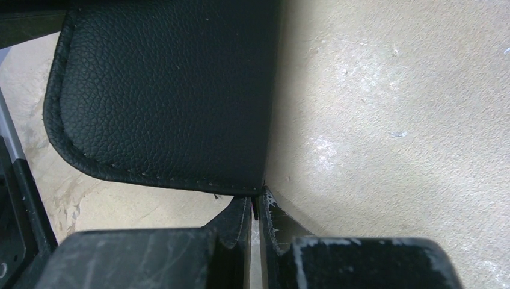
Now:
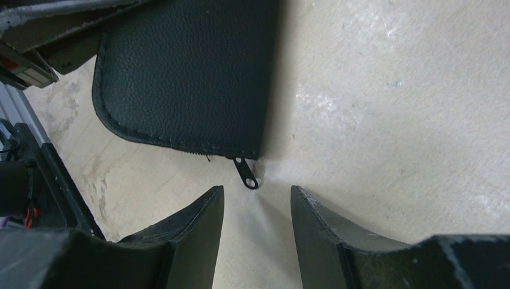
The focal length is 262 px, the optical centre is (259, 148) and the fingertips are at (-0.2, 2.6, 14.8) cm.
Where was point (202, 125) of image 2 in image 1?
[198, 157]
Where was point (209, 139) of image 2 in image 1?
[206, 174]
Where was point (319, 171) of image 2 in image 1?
[315, 218]
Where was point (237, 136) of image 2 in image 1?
[239, 170]
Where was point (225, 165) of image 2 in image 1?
[214, 201]
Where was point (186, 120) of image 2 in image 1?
[179, 150]
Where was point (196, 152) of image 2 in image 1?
[189, 189]
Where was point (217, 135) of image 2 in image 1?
[216, 169]
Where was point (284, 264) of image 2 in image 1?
out of view
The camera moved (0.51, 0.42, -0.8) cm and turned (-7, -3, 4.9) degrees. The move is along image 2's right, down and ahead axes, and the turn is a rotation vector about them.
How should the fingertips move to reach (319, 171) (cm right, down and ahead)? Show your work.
Match in image 1: (315, 218)
Lens distortion: small
With the camera's turn undone = (315, 218) rotated by (7, 3, -4.9) degrees = (332, 180)
Parallax in x = 332 - 319 = 13 px
Pixels from centre = 332 - 259 = 73 px
Depth = (focal length × move right - pixels from centre × move ahead) / parallax = (262 × 0.51 - 73 × (-0.8)) / 13 = (133.62 - (-58.4)) / 13 = 192.02 / 13 = 14.8 cm
Right of the camera = (x - centre x) × depth / focal length = (319 - 259) × 14.8 / 262 = 3.4 cm
Down from the camera = (y - centre y) × depth / focal length = (171 - 148) × 14.8 / 262 = 1.3 cm
Offset = (right, down, depth) - fingertips = (3.4, 1.3, 14.8) - (-0.2, 2.6, 14.8) = (3.6, -1.3, 0.0) cm
Is that point where the fingertips would close? maybe
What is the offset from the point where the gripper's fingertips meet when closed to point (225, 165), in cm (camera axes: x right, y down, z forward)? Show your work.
Match in image 1: (214, 201)
Lens distortion: small
With the camera's turn undone = (214, 201) rotated by (7, 3, -4.9) degrees = (232, 171)
Parallax in x = 232 - 225 = 7 px, too small to triangulate
Depth ≈ 18.1 cm
Right of the camera = (x - centre x) × depth / focal length = (225 - 259) × 18.1 / 262 = -2.3 cm
Down from the camera = (y - centre y) × depth / focal length = (165 - 148) × 18.1 / 262 = 1.2 cm
Offset = (right, down, depth) - fingertips = (-2.3, 1.2, 18.1) - (-0.2, 2.6, 14.8) = (-2.1, -1.4, 3.3) cm
Is that point where the fingertips would close? no
